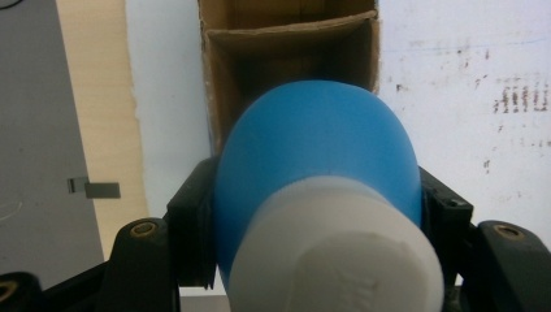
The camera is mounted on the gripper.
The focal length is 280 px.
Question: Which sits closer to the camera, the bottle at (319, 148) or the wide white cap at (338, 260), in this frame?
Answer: wide white cap

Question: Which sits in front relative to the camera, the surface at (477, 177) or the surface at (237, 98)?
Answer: surface at (237, 98)

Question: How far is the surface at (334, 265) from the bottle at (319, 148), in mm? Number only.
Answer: 31

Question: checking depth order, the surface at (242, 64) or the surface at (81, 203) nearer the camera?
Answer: surface at (242, 64)

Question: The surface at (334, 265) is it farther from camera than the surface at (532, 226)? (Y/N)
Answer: N

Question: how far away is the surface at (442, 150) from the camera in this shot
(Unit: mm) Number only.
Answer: 336

